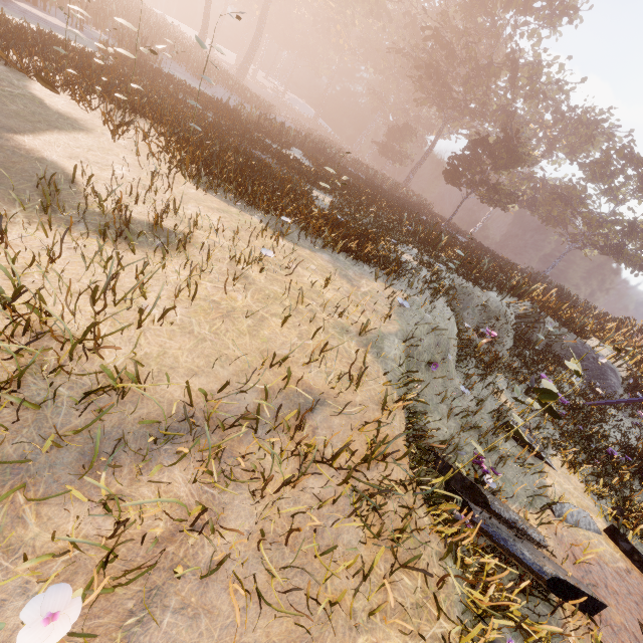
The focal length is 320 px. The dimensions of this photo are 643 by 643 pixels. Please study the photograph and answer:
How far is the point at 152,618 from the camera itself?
185 cm

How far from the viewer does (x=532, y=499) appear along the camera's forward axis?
4.70m

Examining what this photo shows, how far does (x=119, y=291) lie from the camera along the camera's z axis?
3.32m

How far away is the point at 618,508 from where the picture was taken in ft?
18.9

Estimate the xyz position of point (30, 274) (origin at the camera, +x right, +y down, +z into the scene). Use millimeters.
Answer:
(-2778, -446, 3070)

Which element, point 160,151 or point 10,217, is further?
point 160,151

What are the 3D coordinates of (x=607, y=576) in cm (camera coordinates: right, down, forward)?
(404, 360, 455)

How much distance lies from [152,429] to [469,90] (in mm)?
41716

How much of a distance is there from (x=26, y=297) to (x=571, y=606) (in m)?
6.69

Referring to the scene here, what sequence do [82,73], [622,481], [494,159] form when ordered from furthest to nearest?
[494,159], [82,73], [622,481]

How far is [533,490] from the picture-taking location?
512 centimetres

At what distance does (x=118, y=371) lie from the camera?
8.02ft

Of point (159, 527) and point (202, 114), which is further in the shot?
point (202, 114)

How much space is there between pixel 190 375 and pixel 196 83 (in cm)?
3144

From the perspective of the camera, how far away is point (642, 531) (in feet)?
18.6

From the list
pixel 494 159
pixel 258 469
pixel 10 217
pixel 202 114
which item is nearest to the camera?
pixel 258 469

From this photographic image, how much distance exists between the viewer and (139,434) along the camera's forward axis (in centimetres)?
238

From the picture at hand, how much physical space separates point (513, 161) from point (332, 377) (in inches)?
1186

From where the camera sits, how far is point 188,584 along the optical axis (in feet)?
6.54

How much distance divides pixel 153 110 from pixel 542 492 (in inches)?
508

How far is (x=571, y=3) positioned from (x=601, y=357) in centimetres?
4069

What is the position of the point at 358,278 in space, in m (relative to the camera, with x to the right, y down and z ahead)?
(0.71, -0.83, 6.25)

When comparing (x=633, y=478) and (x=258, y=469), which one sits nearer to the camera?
(x=258, y=469)
